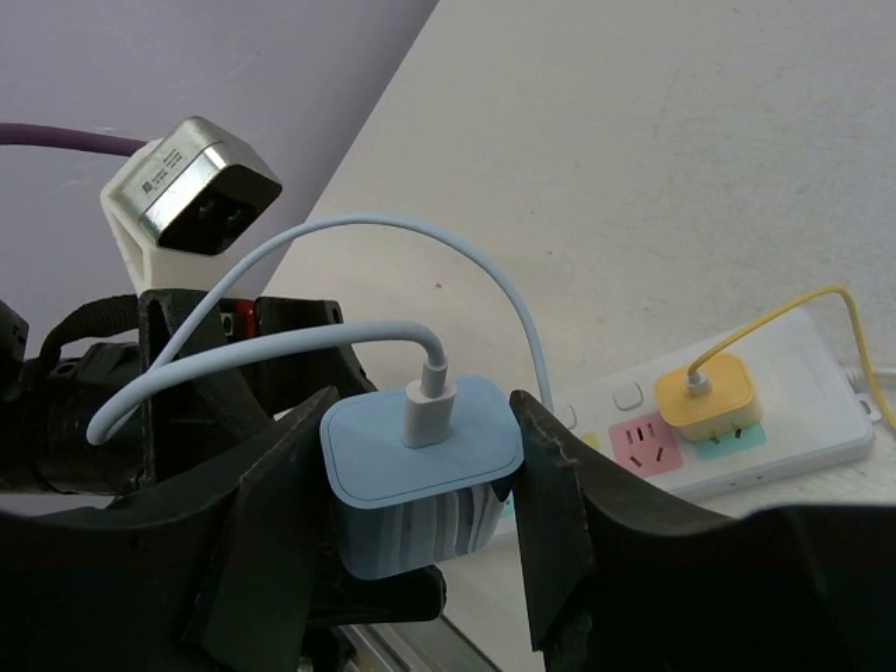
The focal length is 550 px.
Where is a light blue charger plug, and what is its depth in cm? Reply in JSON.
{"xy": [417, 507], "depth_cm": 11.1}
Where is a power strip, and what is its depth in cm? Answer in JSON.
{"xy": [816, 420], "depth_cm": 26.3}
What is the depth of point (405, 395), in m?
0.12
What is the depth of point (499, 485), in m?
0.12
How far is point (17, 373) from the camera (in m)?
0.20
